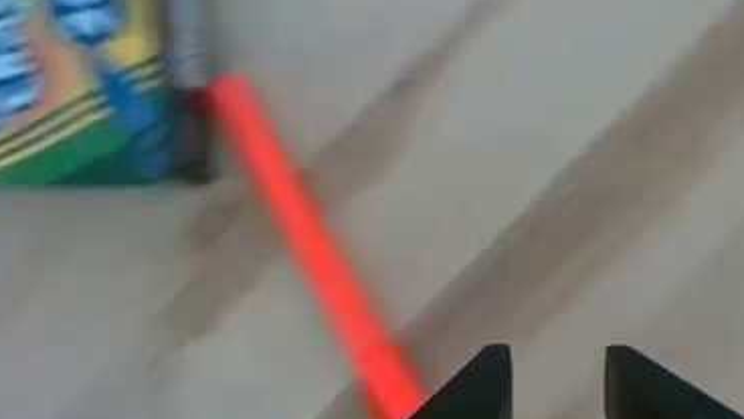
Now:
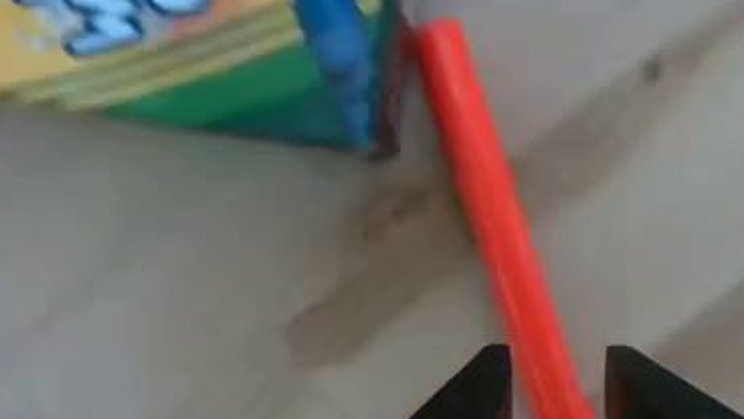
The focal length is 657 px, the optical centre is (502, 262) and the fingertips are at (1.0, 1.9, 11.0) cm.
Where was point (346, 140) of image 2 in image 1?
[156, 180]
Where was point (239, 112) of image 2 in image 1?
[73, 171]
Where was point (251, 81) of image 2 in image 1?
[76, 149]
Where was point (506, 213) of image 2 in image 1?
[299, 214]
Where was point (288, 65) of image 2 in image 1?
[101, 134]
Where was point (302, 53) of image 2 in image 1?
[110, 125]
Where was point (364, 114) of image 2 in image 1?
[165, 160]
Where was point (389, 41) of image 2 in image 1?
[174, 106]
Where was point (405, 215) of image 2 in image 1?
[232, 222]
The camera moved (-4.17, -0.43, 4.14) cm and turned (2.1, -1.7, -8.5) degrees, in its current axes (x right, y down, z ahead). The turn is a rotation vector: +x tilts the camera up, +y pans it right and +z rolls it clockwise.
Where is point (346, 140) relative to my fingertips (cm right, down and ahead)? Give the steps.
Match in image 1: (156, 180)
Lens distortion: small
Corrected for the turn = (156, 180) rotated by (-2.1, 1.7, 8.5) degrees = (196, 158)
Shift in x = 196 - 346 = -150 px
Pixels from centre = 196 - 502 = -306 px
Depth = (focal length × move right - pixels from centre × move ahead) / shift = (657 × (-4.17) - (-306) × 4.14) / (-150) = (-2739.69 - (-1266.84)) / (-150) = -1472.85 / (-150) = 9.8 cm
Right of the camera = (x - centre x) × depth / focal length = (346 - 502) × 9.8 / 657 = -2.3 cm
Down from the camera = (y - centre y) × depth / focal length = (140 - 262) × 9.8 / 657 = -1.8 cm
From the fingertips = (right, down, depth) - fingertips = (-2.3, -1.8, 9.8) - (1.0, 1.9, 11.0) = (-3.3, -3.7, -1.2) cm
Between the fingers? no
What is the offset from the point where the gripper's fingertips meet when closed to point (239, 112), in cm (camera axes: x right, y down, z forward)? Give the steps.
Match in image 1: (73, 171)
Lens distortion: small
Corrected for the turn = (73, 171) rotated by (-2.1, 1.7, 8.5) degrees = (119, 137)
Shift in x = 119 - 239 = -120 px
Pixels from centre = 119 - 502 = -383 px
Depth = (focal length × move right - pixels from centre × move ahead) / shift = (657 × (-4.17) - (-383) × 4.14) / (-120) = (-2739.69 - (-1585.62)) / (-120) = -1154.07 / (-120) = 9.6 cm
Right of the camera = (x - centre x) × depth / focal length = (239 - 502) × 9.6 / 657 = -3.8 cm
Down from the camera = (y - centre y) × depth / focal length = (112 - 262) × 9.6 / 657 = -2.2 cm
From the fingertips = (right, down, depth) - fingertips = (-3.8, -2.2, 9.6) - (1.0, 1.9, 11.0) = (-4.8, -4.1, -1.4) cm
Between the fingers? no
